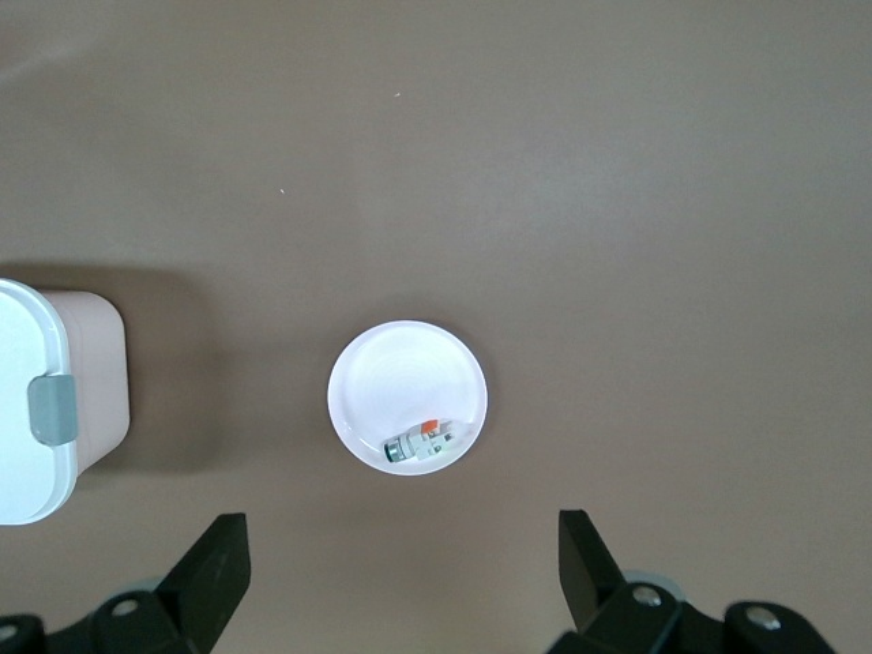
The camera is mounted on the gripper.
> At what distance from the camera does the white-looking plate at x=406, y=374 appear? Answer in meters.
0.614
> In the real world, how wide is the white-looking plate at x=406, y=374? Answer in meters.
0.183
